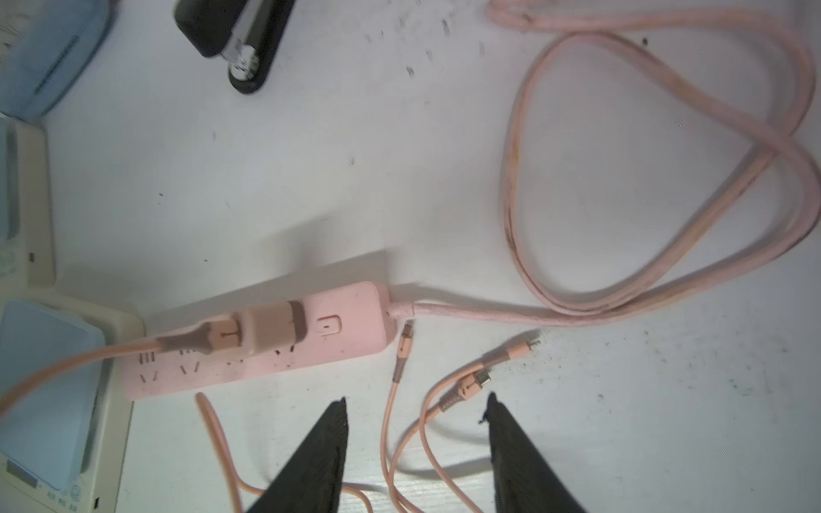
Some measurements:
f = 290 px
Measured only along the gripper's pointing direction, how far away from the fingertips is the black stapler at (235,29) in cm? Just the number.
20.7

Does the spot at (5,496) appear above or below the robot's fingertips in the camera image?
below

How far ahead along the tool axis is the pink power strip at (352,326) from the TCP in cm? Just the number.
8.5

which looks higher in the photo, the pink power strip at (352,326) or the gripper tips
the pink power strip at (352,326)

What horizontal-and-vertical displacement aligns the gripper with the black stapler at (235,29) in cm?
left by 14.0, up by 13.4

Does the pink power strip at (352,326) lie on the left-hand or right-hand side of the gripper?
left

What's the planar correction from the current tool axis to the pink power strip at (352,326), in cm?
left by 4.1, down by 3.5

